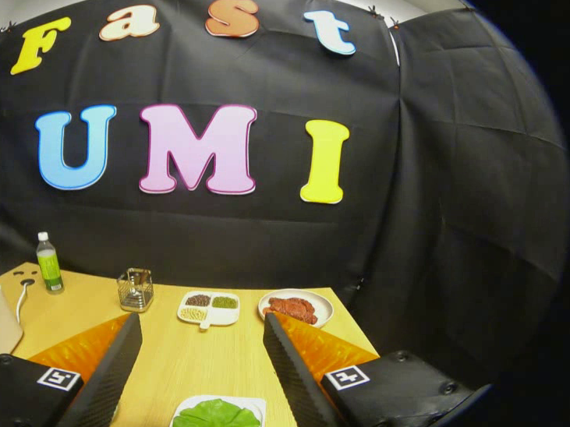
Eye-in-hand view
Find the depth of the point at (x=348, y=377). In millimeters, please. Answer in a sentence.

From the viewpoint of this photo, the point at (x=348, y=377) is 72 mm away.

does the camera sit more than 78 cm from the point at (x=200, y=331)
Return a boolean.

False

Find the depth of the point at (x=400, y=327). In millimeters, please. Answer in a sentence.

From the viewpoint of this photo, the point at (x=400, y=327) is 878 mm away.

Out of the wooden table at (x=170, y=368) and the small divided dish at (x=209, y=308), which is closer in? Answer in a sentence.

For the wooden table at (x=170, y=368) versus the small divided dish at (x=209, y=308), closer to the camera is the wooden table.

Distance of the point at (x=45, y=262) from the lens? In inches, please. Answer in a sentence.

The point at (x=45, y=262) lies at roughly 18.5 in from the camera.

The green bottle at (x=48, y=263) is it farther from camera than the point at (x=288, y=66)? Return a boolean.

False

